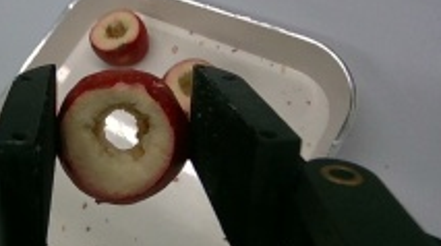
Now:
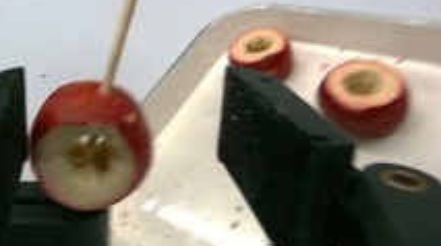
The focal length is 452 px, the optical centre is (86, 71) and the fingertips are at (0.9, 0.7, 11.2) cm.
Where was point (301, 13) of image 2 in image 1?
out of view
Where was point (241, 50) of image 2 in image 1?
[101, 35]
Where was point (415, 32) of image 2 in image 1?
[246, 27]
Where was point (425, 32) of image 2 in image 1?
[256, 28]
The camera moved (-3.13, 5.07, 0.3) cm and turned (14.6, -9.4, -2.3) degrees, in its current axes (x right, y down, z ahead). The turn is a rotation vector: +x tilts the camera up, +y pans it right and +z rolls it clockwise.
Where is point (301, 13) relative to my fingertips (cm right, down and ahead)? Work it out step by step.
In image 1: out of view, so can't triangulate
Depth by eye: about 22.4 cm
Right of the camera = (x - centre x) * depth / focal length = (301 - 86) * 22.4 / 452 = 10.7 cm
Down from the camera = (y - centre y) * depth / focal length = (13 - 71) * 22.4 / 452 = -2.9 cm
Offset = (right, down, depth) - fingertips = (10.7, -2.9, 22.4) - (0.9, 0.7, 11.2) = (9.8, -3.6, 11.2) cm
Would the fingertips close on that exact spot? no
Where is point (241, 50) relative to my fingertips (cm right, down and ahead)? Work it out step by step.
In image 1: (101, 35)
Lens distortion: small
With the camera's turn undone = (101, 35) rotated by (-14.6, 9.4, 2.3) degrees = (177, 154)
Parallax in y = 154 - 50 = 104 px
Pixels from centre = 154 - 71 = 83 px
Depth = (focal length * move down - pixels from centre * move ahead) / parallax = (452 * 5.07 - 83 * 0.3) / 104 = (2291.64 - 24.9) / 104 = 2266.74 / 104 = 21.8 cm
Right of the camera = (x - centre x) * depth / focal length = (241 - 86) * 21.8 / 452 = 7.5 cm
Down from the camera = (y - centre y) * depth / focal length = (50 - 71) * 21.8 / 452 = -1.0 cm
Offset = (right, down, depth) - fingertips = (7.5, -1.0, 21.8) - (0.9, 0.7, 11.2) = (6.6, -1.7, 10.6) cm
Would the fingertips close on that exact spot? no
